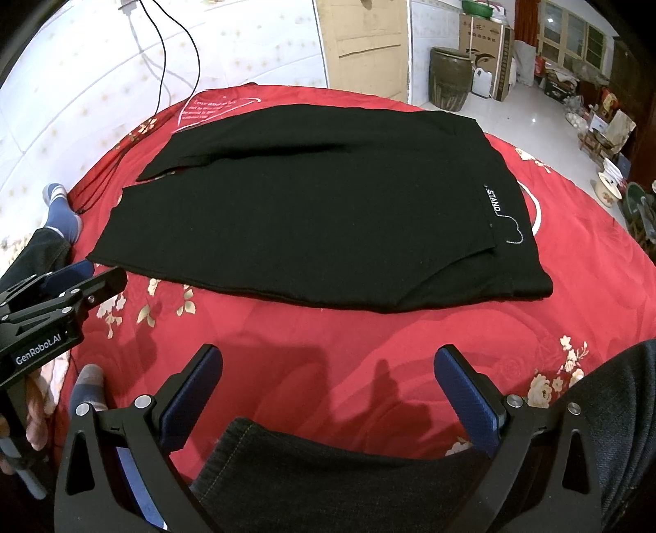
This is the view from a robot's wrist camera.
Q1. the spot at pixel (x=511, y=205) or the spot at pixel (x=382, y=397) nearer to camera
A1. spot at pixel (x=382, y=397)

Q2. depth check: the spot at pixel (x=529, y=385) vs the spot at pixel (x=176, y=353), which is farther
A2. spot at pixel (x=176, y=353)

Q3. How much farther from the viewer is the spot at pixel (x=279, y=97) than the spot at pixel (x=412, y=404) (inches)?
A3. 12.9

Q4. how far away is the spot at pixel (x=385, y=180) from the camera in this shot
(Unit: inches)
A4. 9.6

